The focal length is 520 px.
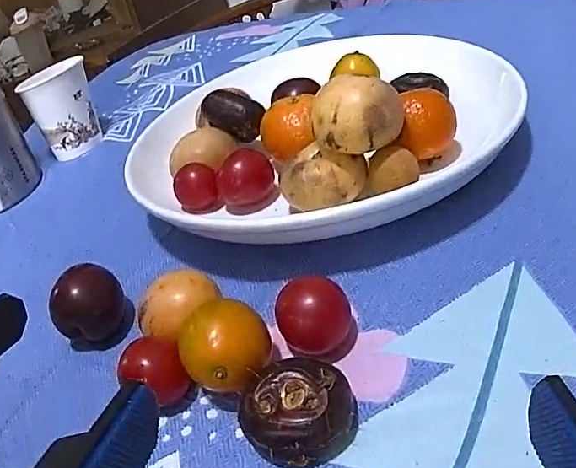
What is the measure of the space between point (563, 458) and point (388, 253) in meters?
0.166

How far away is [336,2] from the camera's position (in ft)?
3.762

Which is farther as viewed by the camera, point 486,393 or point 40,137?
point 40,137

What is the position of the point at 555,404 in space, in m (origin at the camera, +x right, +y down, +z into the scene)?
(0.056, 0.036, 0.096)

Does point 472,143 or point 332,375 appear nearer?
point 332,375

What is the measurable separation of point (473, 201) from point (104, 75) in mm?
587

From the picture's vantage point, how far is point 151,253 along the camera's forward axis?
1.005ft

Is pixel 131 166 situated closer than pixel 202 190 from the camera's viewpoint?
No

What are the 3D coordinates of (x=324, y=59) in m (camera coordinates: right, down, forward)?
(0.028, -0.146, 0.419)

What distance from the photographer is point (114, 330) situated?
0.252 meters

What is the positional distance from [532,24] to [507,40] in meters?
0.050

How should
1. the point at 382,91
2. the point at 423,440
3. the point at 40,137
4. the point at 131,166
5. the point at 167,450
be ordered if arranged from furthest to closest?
the point at 40,137 → the point at 131,166 → the point at 382,91 → the point at 167,450 → the point at 423,440

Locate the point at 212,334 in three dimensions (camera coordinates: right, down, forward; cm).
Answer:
(-2.9, 3.7, 19.2)

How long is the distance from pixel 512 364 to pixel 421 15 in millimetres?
447

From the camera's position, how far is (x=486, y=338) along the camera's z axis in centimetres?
19.5

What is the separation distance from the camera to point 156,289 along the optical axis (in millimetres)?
229

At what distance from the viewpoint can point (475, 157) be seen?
0.750 ft

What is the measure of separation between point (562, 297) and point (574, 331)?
2.0cm

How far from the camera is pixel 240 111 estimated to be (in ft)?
1.041

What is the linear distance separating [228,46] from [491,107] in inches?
15.05

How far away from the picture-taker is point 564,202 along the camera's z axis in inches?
9.58

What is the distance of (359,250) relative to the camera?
25.6cm

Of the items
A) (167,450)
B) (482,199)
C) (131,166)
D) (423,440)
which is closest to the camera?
(423,440)
